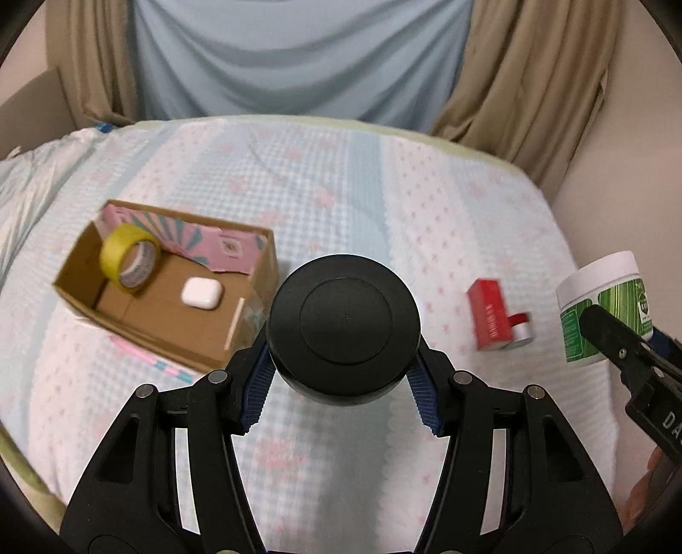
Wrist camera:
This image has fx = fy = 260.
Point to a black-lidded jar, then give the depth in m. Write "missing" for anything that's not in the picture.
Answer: <344, 318>, 0.091m
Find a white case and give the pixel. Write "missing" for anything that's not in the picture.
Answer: <203, 293>
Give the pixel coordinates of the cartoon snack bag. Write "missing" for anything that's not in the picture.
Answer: missing
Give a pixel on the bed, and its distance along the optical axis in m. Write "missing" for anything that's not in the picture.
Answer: <384, 192>, 0.471m
